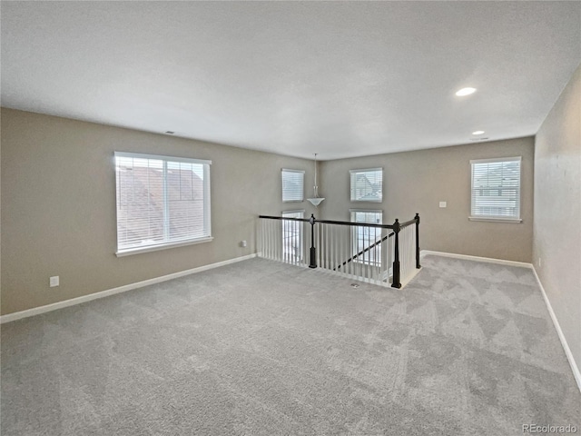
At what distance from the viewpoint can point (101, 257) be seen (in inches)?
152

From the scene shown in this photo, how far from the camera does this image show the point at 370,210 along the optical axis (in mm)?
7121

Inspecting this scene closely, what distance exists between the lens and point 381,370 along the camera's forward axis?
2160 mm

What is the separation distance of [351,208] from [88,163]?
5.95m

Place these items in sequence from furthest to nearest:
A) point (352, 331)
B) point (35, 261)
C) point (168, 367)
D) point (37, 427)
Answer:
point (35, 261) → point (352, 331) → point (168, 367) → point (37, 427)

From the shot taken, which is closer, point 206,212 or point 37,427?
point 37,427

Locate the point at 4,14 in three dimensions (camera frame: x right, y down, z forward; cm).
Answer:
(-165, -117, 154)

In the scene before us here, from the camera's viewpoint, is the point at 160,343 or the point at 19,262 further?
the point at 19,262

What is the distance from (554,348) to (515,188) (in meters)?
3.73

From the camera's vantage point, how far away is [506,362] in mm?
2244

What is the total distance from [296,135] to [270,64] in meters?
2.57

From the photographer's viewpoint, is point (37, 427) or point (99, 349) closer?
point (37, 427)

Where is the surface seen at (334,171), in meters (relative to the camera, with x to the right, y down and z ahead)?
(1.29, -1.37, 7.85)

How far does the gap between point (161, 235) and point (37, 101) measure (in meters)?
2.34

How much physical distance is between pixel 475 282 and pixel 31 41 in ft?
18.6

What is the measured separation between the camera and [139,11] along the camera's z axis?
5.08 ft

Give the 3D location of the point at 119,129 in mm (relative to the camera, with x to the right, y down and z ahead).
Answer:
(-2547, -1317, 3975)

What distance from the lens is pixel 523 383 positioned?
6.53 ft

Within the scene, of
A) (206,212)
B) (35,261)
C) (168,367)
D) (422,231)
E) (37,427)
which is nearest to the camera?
(37,427)

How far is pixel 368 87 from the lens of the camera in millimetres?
2646

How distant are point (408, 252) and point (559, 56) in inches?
121

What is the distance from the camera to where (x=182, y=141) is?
4766mm

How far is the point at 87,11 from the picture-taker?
5.04ft
